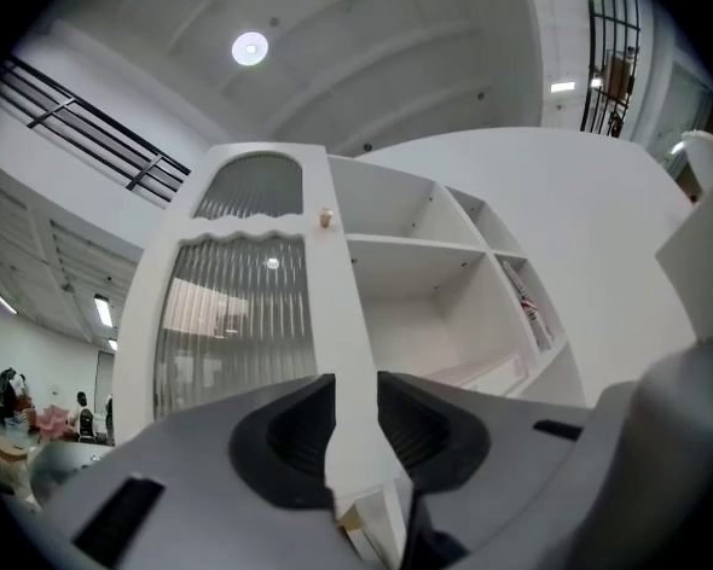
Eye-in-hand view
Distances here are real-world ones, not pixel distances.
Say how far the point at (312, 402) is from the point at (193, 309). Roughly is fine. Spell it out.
Eighteen centimetres.
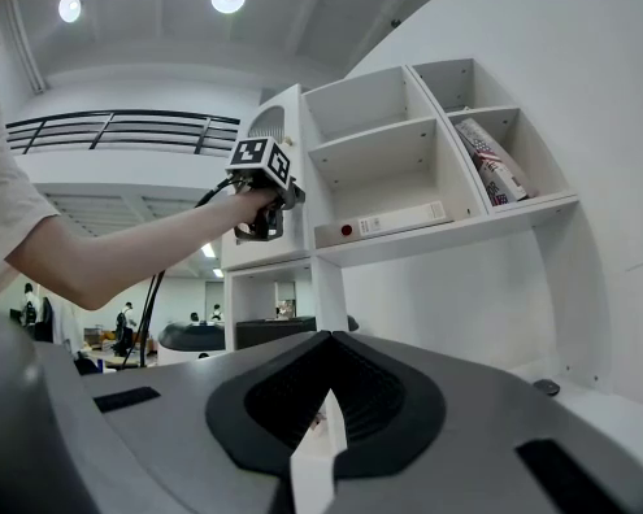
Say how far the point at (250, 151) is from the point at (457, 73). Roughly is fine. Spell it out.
Eighty-five centimetres.
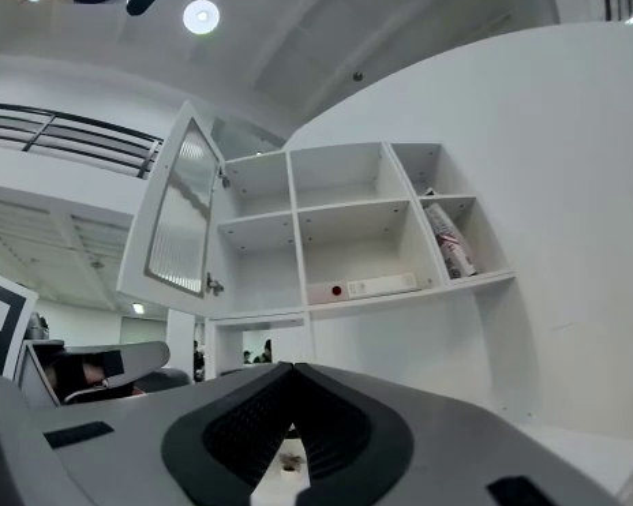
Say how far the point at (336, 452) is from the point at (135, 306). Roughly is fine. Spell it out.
Five hundred eighty centimetres.
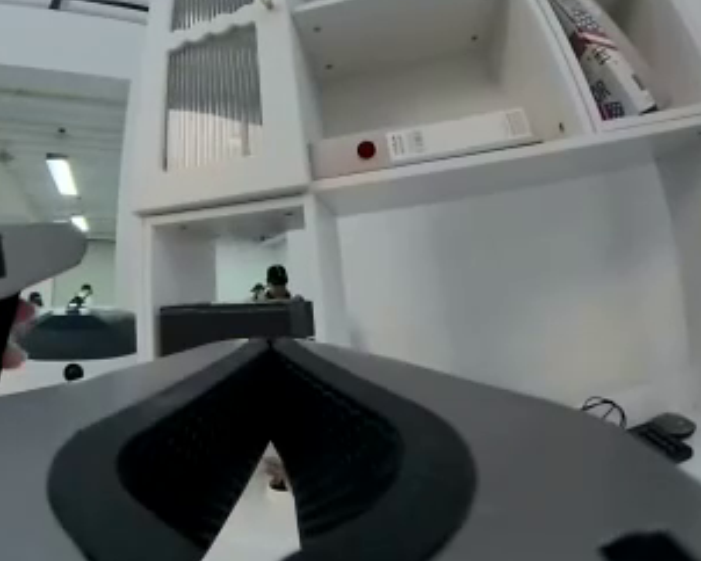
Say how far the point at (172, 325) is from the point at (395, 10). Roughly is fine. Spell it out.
Sixty-four centimetres.
